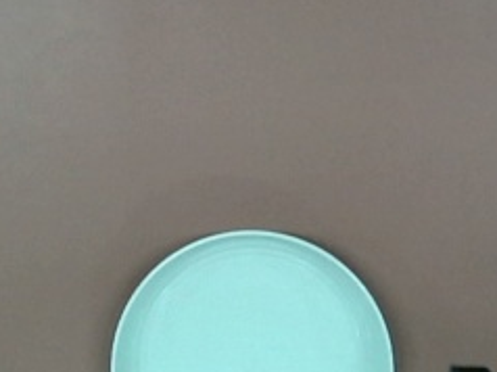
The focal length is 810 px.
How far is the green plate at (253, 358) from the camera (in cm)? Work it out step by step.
Physical size ≈ 19.8 cm
Edge pixels: (111, 370), (393, 370)
Size in the image = 393 - 111 = 282 px
Depth = focal length * physical size / size in the image = 810 * 19.8 / 282 = 56.9 cm
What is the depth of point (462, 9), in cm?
58.6
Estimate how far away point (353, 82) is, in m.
0.588
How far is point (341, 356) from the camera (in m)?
0.581
